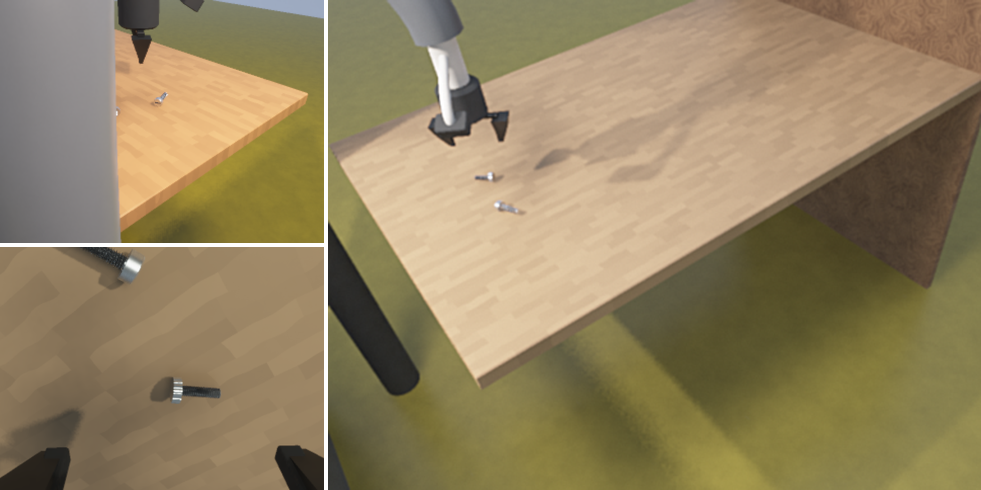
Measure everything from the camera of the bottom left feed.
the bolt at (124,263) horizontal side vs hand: left
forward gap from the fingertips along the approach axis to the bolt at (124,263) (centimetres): 10.2
